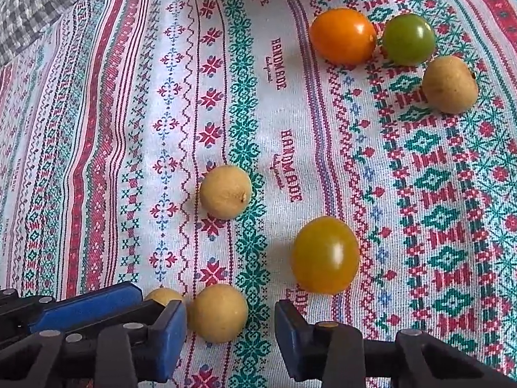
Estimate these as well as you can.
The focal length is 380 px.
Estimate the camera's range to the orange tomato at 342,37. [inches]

Approximately 6.6 inches.

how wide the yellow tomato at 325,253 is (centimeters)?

I'd put it at 2.8 centimeters.

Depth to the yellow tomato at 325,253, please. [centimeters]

Somewhere near 14.3 centimeters.

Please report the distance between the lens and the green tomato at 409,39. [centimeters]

Estimated at 14.8 centimeters.

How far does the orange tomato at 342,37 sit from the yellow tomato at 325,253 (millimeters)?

About 108 millimeters apart.

